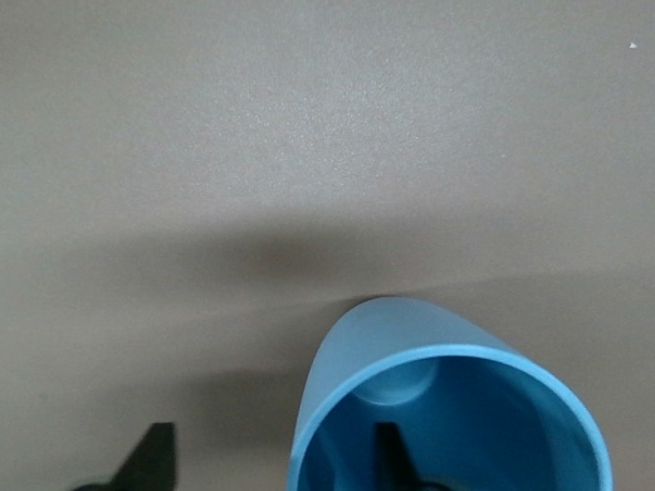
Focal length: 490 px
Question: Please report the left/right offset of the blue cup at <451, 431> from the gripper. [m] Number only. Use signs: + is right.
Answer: 0.070

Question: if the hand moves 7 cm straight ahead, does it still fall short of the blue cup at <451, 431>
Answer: No

